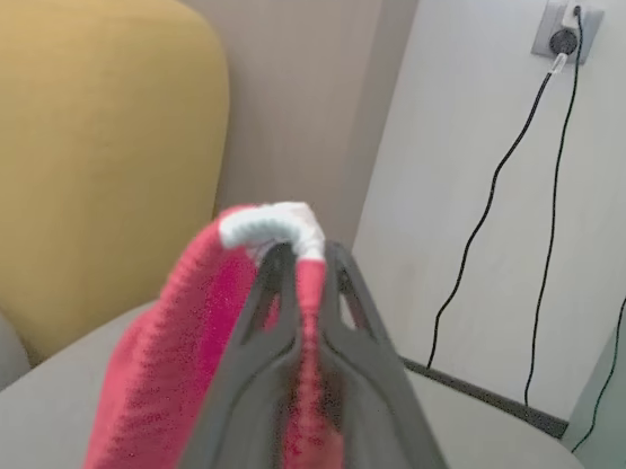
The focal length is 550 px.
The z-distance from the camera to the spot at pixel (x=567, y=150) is 0.988 m.
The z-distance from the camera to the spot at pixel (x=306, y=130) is 0.805 m.
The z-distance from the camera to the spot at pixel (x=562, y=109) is 0.971 m.
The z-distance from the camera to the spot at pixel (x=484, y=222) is 1.082 m.
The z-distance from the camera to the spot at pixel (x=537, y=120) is 0.989 m.
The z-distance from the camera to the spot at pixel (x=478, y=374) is 1.199 m.
